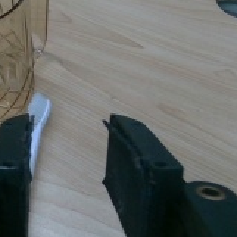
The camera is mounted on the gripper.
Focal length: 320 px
Report the depth value at point (150, 145).
Answer: 9.0cm
Report the depth value at the white toothbrush near (40, 109).
Answer: 23.4cm
Report the depth value at point (102, 128).
Answer: 24.7cm
Report the depth value at point (220, 121).
Answer: 26.6cm
Report the depth value at point (159, 44).
Answer: 30.2cm
Report the depth value at point (177, 6).
Answer: 33.4cm
how far away is point (103, 133) from the camera in this shot
Answer: 24.5cm
